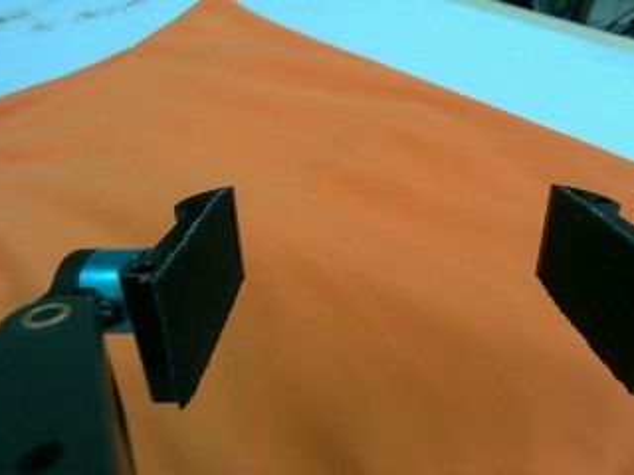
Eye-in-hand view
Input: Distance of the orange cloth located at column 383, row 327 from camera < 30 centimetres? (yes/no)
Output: yes
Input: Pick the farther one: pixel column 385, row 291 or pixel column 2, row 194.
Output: pixel column 2, row 194
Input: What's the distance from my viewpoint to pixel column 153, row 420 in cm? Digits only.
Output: 15.2
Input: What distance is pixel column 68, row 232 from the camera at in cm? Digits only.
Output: 21.2
